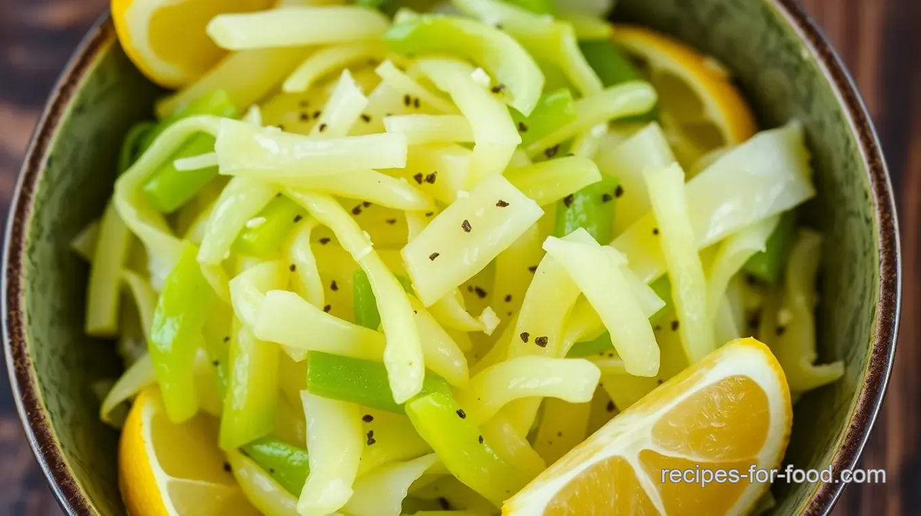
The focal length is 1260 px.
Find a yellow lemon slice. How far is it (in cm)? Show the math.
Pixel: (689, 94)
Edge pixels: (630, 26), (733, 143)
Size in the image = sqrt((733 - 630)**2 + (143 - 26)**2) = 156 px
Actual size ~ 3.7 cm
Depth = focal length * actual size / size in the image = 1260 * 3.7 / 156 = 29.9 cm
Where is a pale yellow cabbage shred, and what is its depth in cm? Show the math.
Pixel: (383, 292)
Edge pixels: (326, 196), (420, 388)
Size in the image = sqrt((420 - 326)**2 + (388 - 196)**2) = 214 px
Actual size ~ 4.1 cm
Depth = focal length * actual size / size in the image = 1260 * 4.1 / 214 = 24.1 cm
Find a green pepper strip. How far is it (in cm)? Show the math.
Pixel: (179, 334)
Edge pixels: (171, 420), (188, 243)
Size in the image = sqrt((188 - 171)**2 + (420 - 243)**2) = 178 px
Actual size ~ 3.6 cm
Depth = focal length * actual size / size in the image = 1260 * 3.6 / 178 = 25.5 cm
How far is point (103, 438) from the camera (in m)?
0.278
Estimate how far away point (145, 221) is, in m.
0.275
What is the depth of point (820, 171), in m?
0.276
